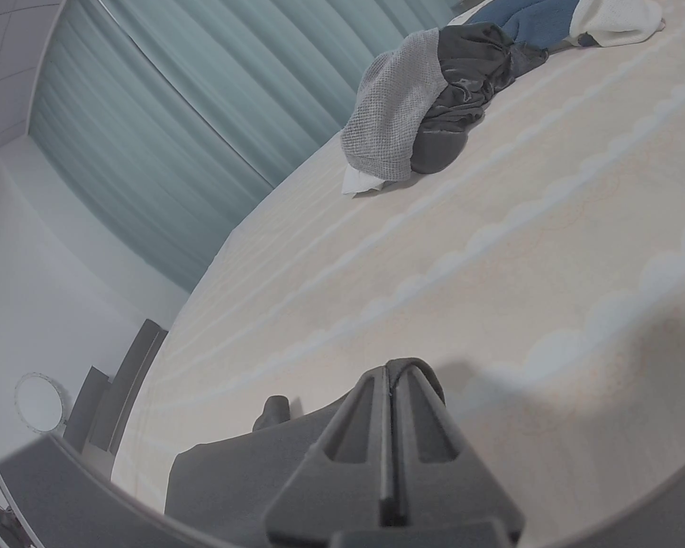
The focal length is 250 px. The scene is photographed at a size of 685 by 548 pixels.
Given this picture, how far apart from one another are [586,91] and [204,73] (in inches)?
68.75

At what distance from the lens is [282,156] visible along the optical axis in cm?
143.2

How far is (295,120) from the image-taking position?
1278mm

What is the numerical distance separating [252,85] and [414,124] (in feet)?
4.769

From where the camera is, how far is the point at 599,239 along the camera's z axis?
7.5cm

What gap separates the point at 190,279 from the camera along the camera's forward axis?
7.413ft

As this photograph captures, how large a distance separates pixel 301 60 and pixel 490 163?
1.421 m

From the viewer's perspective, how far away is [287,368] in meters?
0.200

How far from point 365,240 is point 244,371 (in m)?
0.186

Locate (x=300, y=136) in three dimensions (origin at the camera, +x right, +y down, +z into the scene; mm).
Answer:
(-275, -809, 1341)

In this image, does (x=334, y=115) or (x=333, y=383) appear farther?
(x=334, y=115)

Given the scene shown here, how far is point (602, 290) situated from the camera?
0.067 m

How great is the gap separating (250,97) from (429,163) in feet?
4.848

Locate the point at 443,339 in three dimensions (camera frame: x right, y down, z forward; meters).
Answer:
(0.050, 0.034, 0.116)

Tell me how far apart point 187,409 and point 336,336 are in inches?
12.16

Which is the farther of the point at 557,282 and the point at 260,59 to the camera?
the point at 260,59

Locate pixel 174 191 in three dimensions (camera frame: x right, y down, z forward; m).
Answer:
(-1.275, -0.565, 1.624)

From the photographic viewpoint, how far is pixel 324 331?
0.633 feet

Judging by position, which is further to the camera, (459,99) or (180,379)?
(180,379)

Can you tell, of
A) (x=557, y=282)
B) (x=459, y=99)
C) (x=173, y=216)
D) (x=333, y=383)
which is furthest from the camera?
(x=173, y=216)

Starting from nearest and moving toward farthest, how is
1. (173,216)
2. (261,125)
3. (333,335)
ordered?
(333,335) → (261,125) → (173,216)

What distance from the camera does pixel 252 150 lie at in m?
1.416

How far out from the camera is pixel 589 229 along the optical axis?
81mm
